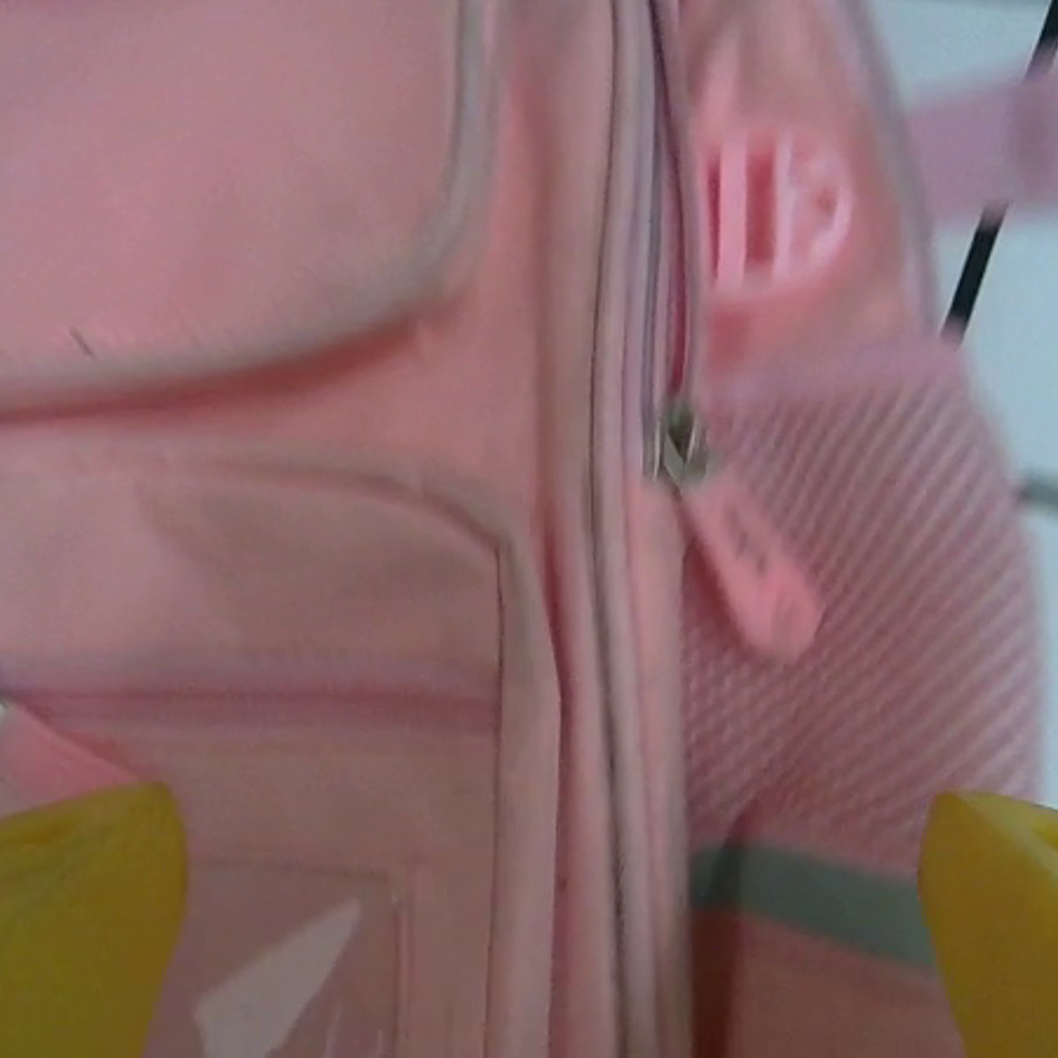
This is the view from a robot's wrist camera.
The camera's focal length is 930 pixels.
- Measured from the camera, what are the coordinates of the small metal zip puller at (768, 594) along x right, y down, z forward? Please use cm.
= (3.5, 1.4, 14.2)
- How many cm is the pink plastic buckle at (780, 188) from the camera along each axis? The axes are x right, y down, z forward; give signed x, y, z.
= (4.2, -5.4, 16.1)
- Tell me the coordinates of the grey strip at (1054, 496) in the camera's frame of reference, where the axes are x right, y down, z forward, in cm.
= (9.0, -0.1, 16.0)
